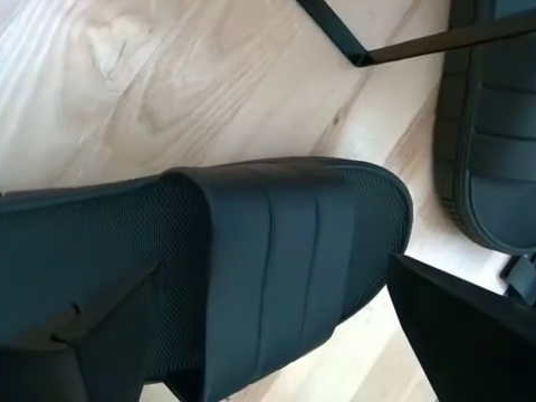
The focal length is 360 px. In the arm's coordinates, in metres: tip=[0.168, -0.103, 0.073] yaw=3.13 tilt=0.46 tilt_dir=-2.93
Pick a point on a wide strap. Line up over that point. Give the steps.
Wide strap: at (283, 212)
Going straight down, the gripper lands at: (232, 234)
Offset right in the image ≈ 0.023 m
Offset up in the image ≈ 0.005 m
Image right, in the arm's axes = (cos(yaw), sin(yaw)) = (cos(3.13), sin(3.13)) = (-1.000, 0.012)
Image up, in the arm's axes = (-sin(yaw), cos(yaw)) = (-0.012, -1.000)
Move = offset right × image right + offset up × image up = 0.023 × (-1.000, 0.012) + 0.005 × (-0.012, -1.000) = (-0.023, -0.005) m
New position = tip + move = (0.168, -0.103) + (-0.023, -0.005) = (0.145, -0.108) m
Distance to move = √((-0.023)² + (-0.005)²) = 0.024 m
Lined up already (within 0.02 m)? 0.024 ≥ 0.02, so no
